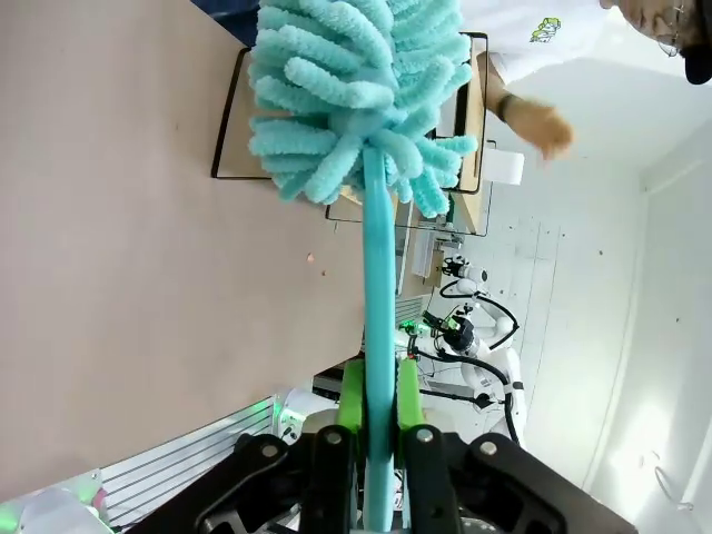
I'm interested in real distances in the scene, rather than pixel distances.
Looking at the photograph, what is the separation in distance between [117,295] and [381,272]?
400 millimetres

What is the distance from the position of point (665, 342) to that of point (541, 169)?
74.35 inches

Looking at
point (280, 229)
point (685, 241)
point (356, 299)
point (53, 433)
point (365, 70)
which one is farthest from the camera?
point (685, 241)

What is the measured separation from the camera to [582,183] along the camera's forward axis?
3.205 metres

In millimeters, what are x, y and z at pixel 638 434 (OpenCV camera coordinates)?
(2102, 1210, 2333)

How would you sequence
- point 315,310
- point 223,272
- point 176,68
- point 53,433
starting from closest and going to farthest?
point 53,433
point 176,68
point 223,272
point 315,310

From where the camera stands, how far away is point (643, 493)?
75.33 inches

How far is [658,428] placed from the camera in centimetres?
203.5

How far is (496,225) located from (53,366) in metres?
3.590

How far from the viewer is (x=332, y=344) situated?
3.446 ft

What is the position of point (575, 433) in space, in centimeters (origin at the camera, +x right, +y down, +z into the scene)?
(198.3, 145.7, 309.9)

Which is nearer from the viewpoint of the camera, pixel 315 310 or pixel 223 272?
pixel 223 272

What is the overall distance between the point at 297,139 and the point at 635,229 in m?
3.822

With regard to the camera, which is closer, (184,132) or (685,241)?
(184,132)

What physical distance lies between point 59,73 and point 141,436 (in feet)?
1.467

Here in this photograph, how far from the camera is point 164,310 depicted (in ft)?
1.591

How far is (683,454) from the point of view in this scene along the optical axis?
1.606 m

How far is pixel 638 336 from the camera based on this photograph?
279.7 centimetres

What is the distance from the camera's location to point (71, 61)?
0.285 metres

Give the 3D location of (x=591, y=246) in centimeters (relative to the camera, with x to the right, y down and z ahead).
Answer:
(207.9, -24.0, 317.5)

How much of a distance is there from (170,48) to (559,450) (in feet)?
12.910

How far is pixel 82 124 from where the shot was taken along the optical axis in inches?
12.72

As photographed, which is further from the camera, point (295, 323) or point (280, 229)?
point (295, 323)
